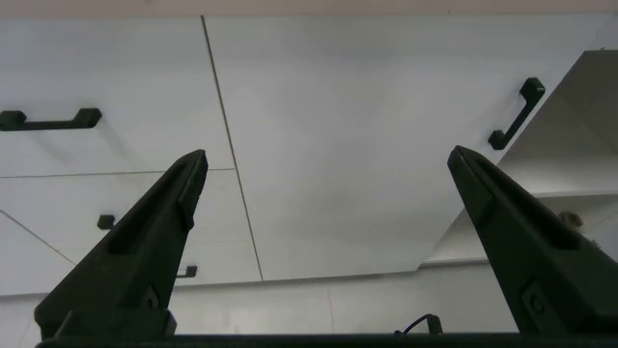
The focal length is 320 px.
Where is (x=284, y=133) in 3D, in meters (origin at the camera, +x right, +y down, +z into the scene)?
(-0.027, -0.054, 0.389)

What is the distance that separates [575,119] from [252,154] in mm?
748

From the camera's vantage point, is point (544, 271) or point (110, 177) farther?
point (110, 177)

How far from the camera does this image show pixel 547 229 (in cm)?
8.6

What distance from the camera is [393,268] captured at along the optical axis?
75.6cm

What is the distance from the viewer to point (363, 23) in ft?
0.92

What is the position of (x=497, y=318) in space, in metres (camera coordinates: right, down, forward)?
(0.503, 0.370, 0.821)

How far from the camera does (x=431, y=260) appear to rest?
782mm

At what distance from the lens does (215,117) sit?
36.3 cm

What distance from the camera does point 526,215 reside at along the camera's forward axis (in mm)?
92

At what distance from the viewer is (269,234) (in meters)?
0.58

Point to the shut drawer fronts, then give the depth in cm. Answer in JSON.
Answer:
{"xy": [116, 193], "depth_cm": 47.0}

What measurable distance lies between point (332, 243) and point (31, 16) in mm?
526

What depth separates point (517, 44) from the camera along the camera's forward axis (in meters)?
0.31

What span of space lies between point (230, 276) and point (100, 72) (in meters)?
0.53

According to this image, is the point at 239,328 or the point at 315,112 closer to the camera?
the point at 315,112

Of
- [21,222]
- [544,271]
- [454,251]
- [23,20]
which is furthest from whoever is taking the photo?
[454,251]

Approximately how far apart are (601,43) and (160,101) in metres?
0.46
